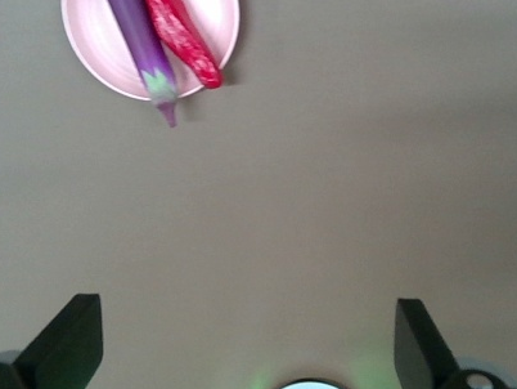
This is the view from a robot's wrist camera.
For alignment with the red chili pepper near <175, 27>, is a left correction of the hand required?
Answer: yes
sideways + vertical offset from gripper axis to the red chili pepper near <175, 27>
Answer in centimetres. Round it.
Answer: 10 to the left; 15 up
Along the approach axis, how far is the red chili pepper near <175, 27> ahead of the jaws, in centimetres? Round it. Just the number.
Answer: 38
